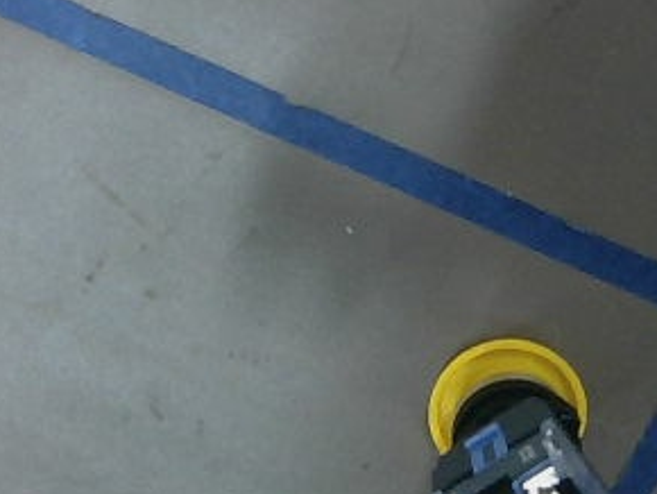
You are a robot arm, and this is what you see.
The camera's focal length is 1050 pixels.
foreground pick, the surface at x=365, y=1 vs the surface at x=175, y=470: the surface at x=365, y=1
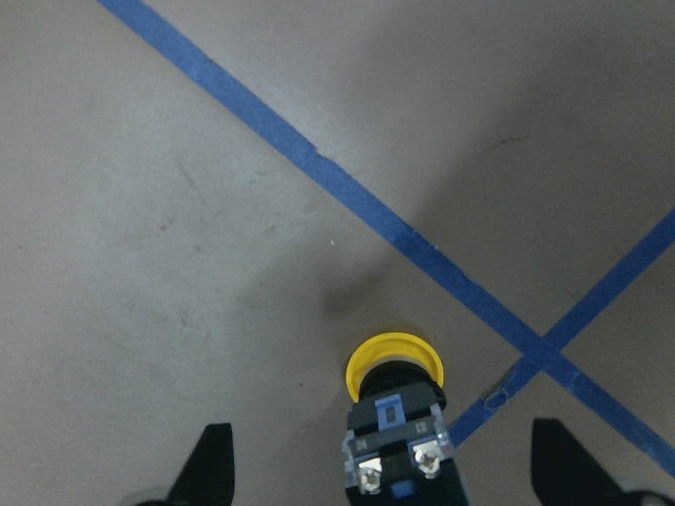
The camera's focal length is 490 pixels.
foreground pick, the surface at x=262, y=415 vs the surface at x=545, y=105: the surface at x=545, y=105
